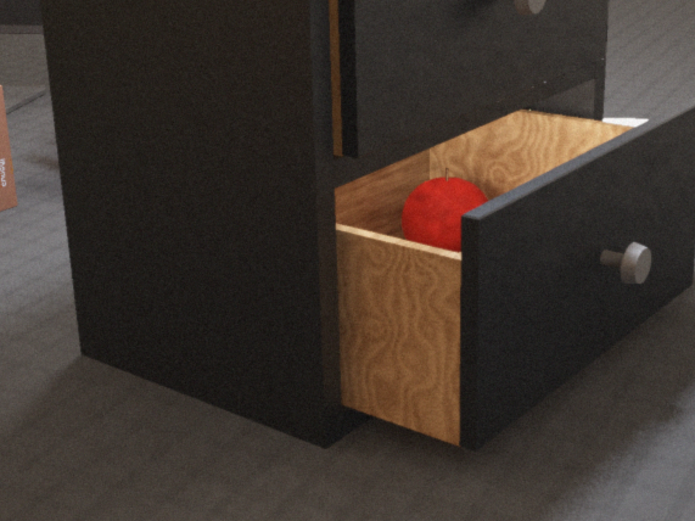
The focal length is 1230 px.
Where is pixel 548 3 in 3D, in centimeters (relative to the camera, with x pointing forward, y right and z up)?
(85.9, 14.0, 18.0)

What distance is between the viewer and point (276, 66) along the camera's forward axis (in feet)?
2.31

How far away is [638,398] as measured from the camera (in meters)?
0.83

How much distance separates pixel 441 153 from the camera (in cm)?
105.7

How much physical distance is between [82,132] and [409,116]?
0.23 m

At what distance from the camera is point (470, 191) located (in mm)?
984

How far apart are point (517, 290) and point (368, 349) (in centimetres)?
10.2

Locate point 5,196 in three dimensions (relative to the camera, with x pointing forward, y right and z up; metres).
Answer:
(1.226, -0.345, 0.064)

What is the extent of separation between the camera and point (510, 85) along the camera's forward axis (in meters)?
0.84

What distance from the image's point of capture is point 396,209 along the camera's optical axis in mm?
1042

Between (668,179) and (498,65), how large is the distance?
0.16 meters

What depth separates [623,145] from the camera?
2.648 ft

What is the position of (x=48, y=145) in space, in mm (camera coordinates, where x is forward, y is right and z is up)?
(1446, -356, 137)

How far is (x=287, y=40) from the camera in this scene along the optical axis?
2.268 feet

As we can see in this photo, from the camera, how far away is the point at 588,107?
97.7 cm

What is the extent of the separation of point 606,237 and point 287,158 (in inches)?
9.15

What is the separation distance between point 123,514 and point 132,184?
0.736 ft
